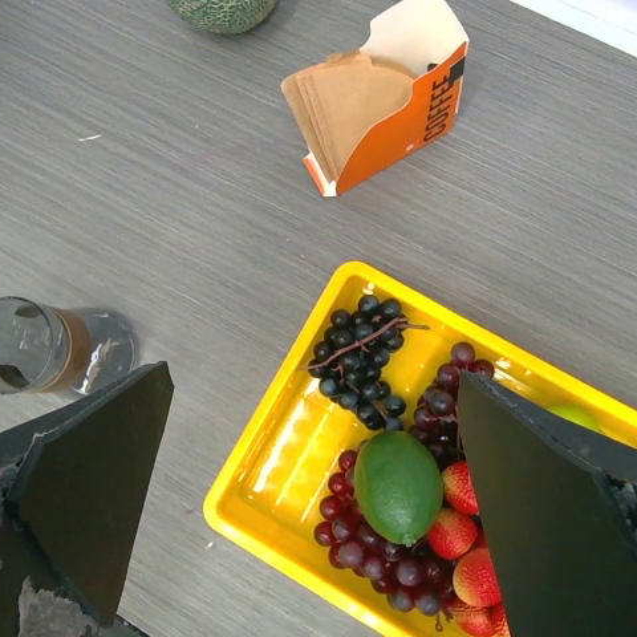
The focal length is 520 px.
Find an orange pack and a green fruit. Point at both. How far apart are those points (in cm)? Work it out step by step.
Orange pack: pixel (366, 106), depth: about 45.2 cm
Green fruit: pixel (396, 471), depth: about 36.9 cm
Difference in the image plane: about 29.4 cm
Depth difference = 45.2 - 36.9 = 8.3 cm
Distance = sqrt(difference in the image plane^2 + depth difference^2) = sqrt(29.4^2 + 8.3^2) = 30.5 cm
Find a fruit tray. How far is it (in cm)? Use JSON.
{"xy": [270, 487], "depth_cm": 47.0}
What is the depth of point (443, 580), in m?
0.397
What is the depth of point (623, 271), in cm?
47.6
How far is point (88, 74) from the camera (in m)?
0.542
